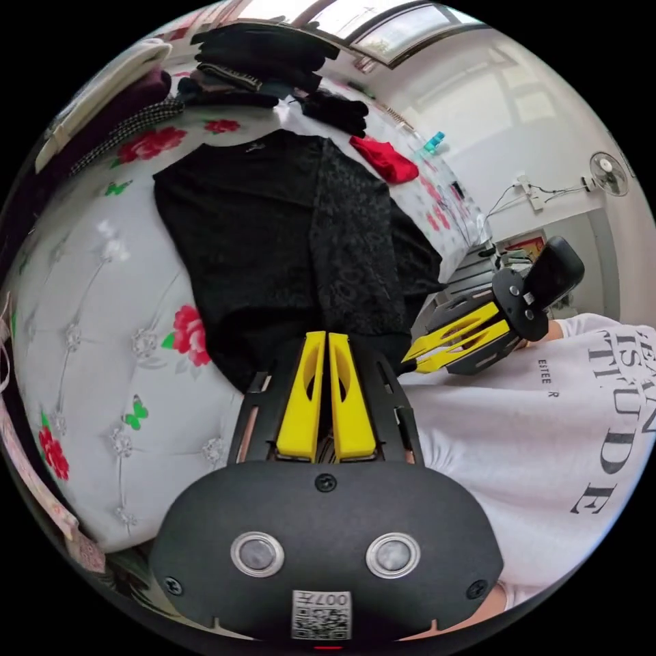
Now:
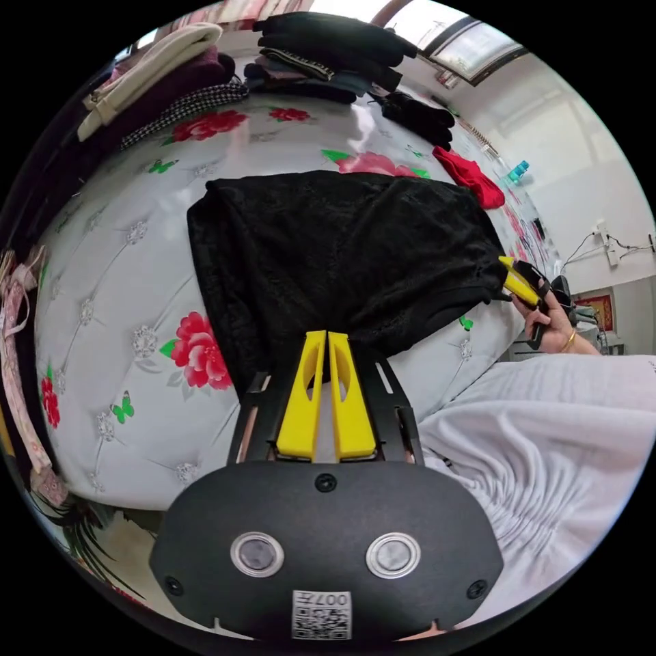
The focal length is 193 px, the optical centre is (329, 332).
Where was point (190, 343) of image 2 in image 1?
[188, 331]
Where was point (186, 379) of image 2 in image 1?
[192, 362]
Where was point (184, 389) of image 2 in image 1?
[192, 371]
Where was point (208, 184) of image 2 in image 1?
[172, 197]
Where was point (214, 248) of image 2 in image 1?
[191, 250]
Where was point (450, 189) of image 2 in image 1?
[367, 173]
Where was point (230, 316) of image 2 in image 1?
[218, 300]
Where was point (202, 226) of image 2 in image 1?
[175, 234]
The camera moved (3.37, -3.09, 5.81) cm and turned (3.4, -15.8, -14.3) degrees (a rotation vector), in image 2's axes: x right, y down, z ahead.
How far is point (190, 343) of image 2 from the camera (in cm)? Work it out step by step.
Same point in image 1: (188, 331)
Lens distortion: too large to triangulate
Estimated depth ≈ 14.9 cm
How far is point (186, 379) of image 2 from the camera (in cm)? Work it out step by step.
Same point in image 1: (192, 362)
Lens distortion: too large to triangulate
Estimated depth ≈ 14.3 cm
